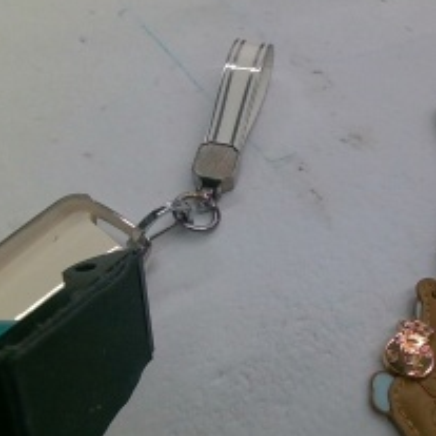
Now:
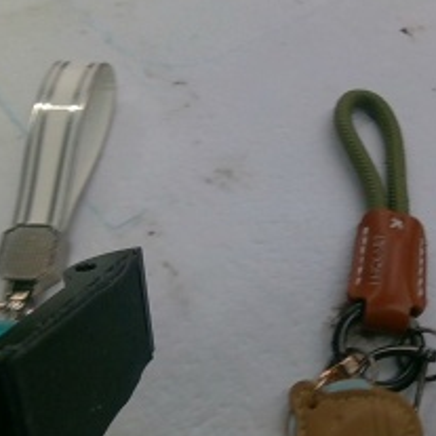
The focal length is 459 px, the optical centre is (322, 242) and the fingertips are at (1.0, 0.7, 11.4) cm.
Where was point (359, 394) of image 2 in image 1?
out of view
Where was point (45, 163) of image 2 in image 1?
[230, 104]
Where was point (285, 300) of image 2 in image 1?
[406, 229]
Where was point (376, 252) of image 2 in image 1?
out of view
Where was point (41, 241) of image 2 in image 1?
[226, 155]
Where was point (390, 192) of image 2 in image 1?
out of view
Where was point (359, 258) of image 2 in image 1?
out of view
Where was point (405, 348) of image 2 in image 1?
out of view
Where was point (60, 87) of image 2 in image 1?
[241, 56]
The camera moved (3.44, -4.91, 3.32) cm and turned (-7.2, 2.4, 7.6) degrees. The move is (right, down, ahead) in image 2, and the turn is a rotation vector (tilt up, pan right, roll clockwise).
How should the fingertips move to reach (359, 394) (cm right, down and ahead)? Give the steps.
Same point in image 1: out of view, so can't triangulate
Depth ~ 12.0 cm
Right of the camera = (x - centre x) * depth / focal length = (359 - 322) * 12.0 / 459 = 1.0 cm
Down from the camera = (y - centre y) * depth / focal length = (394 - 242) * 12.0 / 459 = 4.0 cm
Offset = (right, down, depth) - fingertips = (1.0, 4.0, 12.0) - (1.0, 0.7, 11.4) = (0.0, 3.3, 0.6) cm
Between the fingers? no
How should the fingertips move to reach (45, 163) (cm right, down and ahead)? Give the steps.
Same point in image 1: (230, 104)
Lens distortion: small
Without the rotation = (230, 104) rotated by (7.2, -2.4, -7.6) degrees = (183, 52)
Disparity in x = 183 - 45 = 138 px
Pixels from centre = 183 - 322 = -139 px
Depth = (focal length * move right - pixels from centre * move ahead) / disparity = (459 * 3.44 - (-139) * 3.32) / 138 = (1578.96 - (-461.48)) / 138 = 2040.44 / 138 = 14.8 cm
Right of the camera = (x - centre x) * depth / focal length = (45 - 322) * 14.8 / 459 = -8.9 cm
Down from the camera = (y - centre y) * depth / focal length = (163 - 242) * 14.8 / 459 = -2.5 cm
Offset = (right, down, depth) - fingertips = (-8.9, -2.5, 14.8) - (1.0, 0.7, 11.4) = (-9.9, -3.2, 3.4) cm
Between the fingers? no
